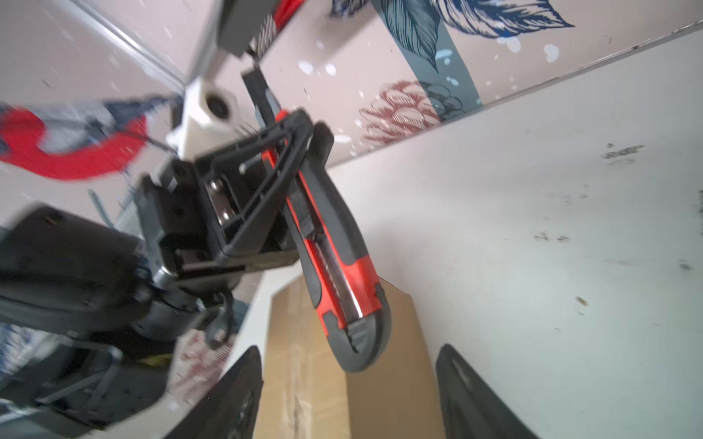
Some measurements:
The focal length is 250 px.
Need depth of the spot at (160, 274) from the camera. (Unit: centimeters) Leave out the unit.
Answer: 12.1
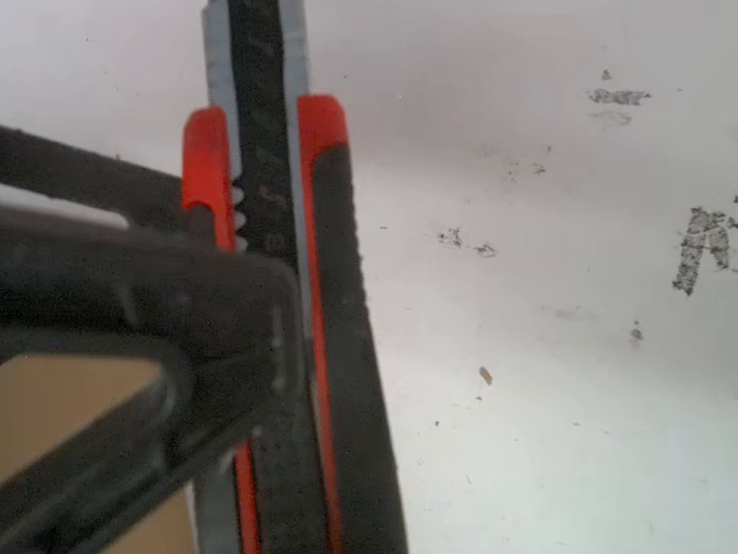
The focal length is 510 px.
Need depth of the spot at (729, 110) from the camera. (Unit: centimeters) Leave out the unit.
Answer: 31.3
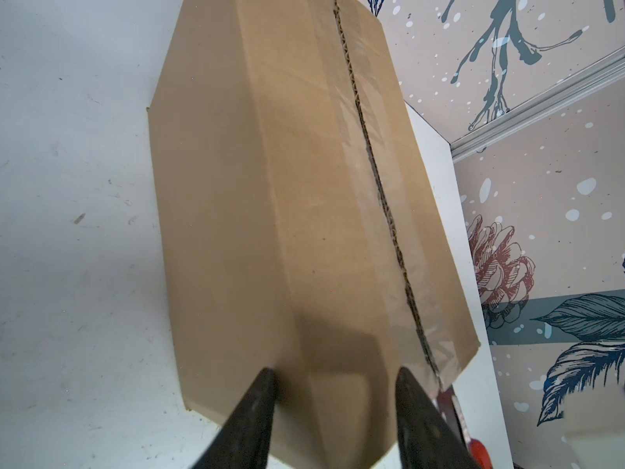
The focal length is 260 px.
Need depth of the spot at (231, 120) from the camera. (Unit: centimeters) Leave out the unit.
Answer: 11.2
